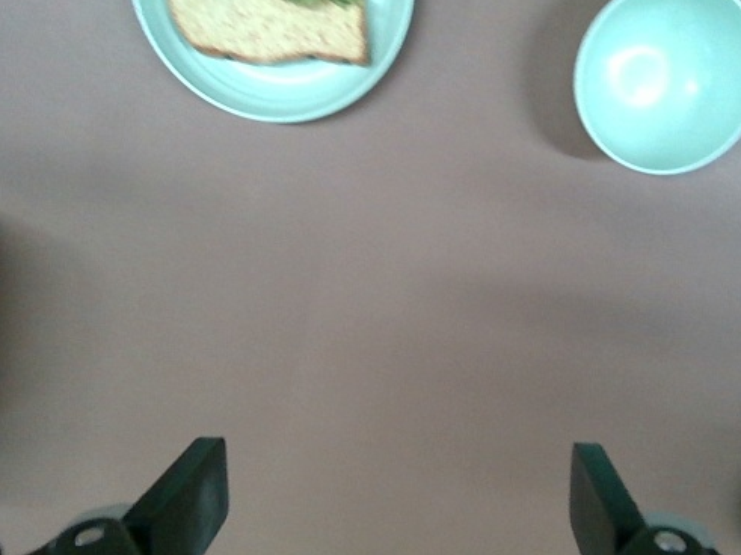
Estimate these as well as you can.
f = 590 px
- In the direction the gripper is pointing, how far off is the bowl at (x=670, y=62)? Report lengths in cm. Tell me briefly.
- Close to 30.1 cm.
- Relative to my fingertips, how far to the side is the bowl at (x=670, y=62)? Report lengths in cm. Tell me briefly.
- Estimate: 19.0 cm right.
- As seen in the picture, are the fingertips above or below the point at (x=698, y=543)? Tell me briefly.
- In the picture, the fingertips are above the point at (x=698, y=543).
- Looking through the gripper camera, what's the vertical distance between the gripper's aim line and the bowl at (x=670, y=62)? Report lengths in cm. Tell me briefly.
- 18.4 cm up in the tool frame.
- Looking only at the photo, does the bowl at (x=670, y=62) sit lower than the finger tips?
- No.
